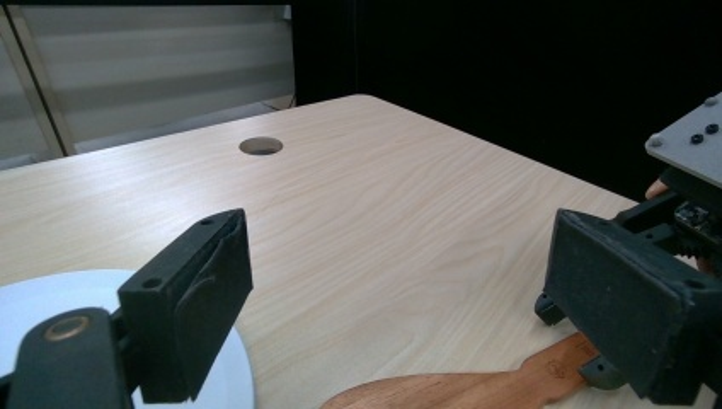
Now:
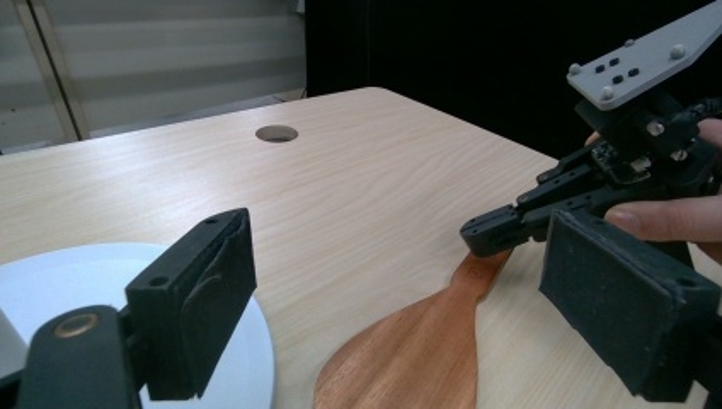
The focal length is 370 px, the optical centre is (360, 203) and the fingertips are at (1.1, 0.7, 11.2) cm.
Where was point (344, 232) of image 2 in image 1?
[331, 249]
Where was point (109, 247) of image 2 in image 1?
[80, 276]
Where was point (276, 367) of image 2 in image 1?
[257, 400]
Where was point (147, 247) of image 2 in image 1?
[121, 274]
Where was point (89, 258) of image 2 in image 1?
[58, 288]
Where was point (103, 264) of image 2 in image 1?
[72, 296]
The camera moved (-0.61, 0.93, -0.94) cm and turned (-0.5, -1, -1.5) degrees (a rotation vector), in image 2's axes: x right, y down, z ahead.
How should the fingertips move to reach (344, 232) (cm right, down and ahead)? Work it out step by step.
In image 1: (331, 249)
Lens distortion: small
Without the rotation = (331, 249) rotated by (0.5, 1, 1.5) degrees = (336, 245)
Shift in y = 245 − 232 = 13 px
Pixels from centre = 245 − 203 = 42 px
Depth = (focal length × move down − pixels from centre × move ahead) ÷ shift = (370 × 0.93 − 42 × (-0.94)) ÷ 13 = (344.1 − (-39.48)) ÷ 13 = 383.58 ÷ 13 = 29.5 cm
Right of the camera = (x − centre x) × depth ÷ focal length = (344 − 360) × 29.5 ÷ 370 = -1.3 cm
Down from the camera = (y − centre y) × depth ÷ focal length = (232 − 203) × 29.5 ÷ 370 = 2.3 cm
From the fingertips = (right, down, depth) − fingertips = (-1.3, 2.3, 29.5) − (1.1, 0.7, 11.2) = (-2.4, 1.6, 18.3) cm
Would closing now pinch that exact spot? no
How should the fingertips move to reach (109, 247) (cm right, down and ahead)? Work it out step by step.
In image 1: (80, 276)
Lens distortion: small
Without the rotation = (80, 276) rotated by (0.5, 1, 1.5) degrees = (89, 265)
Shift in x = 89 − 109 = -20 px
Pixels from centre = 89 − 360 = -271 px
Depth = (focal length × move right − pixels from centre × move ahead) ÷ shift = (370 × (-0.61) − (-271) × (-0.94)) ÷ (-20) = (-225.7 − 254.74) ÷ (-20) = -480.44 ÷ (-20) = 24.0 cm
Right of the camera ≈ -16.4 cm
Down from the camera ≈ 2.9 cm
From the fingertips = (right, down, depth) − fingertips = (-16.4, 2.9, 24.0) − (1.1, 0.7, 11.2) = (-17.5, 2.2, 12.8) cm
Would closing now pinch that exact spot? no
